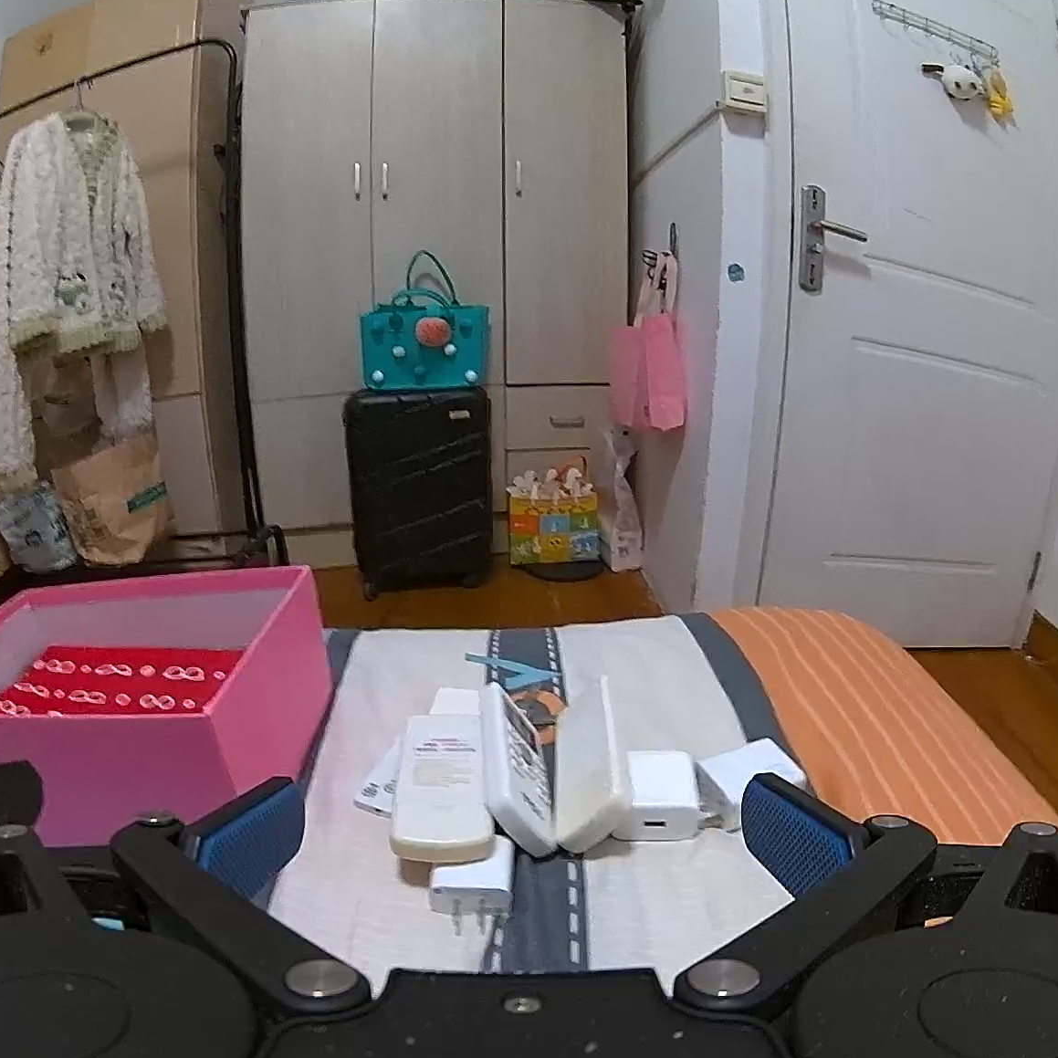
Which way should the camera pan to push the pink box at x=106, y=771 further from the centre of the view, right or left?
right
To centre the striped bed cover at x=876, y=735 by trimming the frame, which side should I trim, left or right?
left
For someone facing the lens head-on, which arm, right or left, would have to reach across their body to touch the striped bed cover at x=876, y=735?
right
